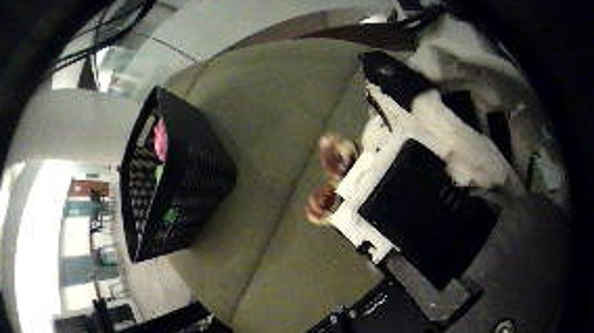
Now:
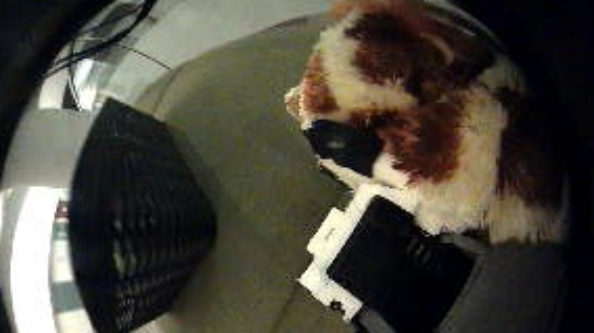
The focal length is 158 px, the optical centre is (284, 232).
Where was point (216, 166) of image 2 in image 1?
[239, 140]
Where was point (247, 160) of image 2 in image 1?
[259, 136]
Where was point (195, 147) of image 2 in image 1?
[224, 127]
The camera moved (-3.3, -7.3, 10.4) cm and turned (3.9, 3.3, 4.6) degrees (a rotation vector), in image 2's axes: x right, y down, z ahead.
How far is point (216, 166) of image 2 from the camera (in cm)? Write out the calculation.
Same point in image 1: (239, 140)
Lens distortion: too large to triangulate
Estimated depth ~ 18.9 cm
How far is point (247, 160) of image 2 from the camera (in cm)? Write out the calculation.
Same point in image 1: (259, 136)
Lens distortion: too large to triangulate
Estimated depth ~ 17.1 cm
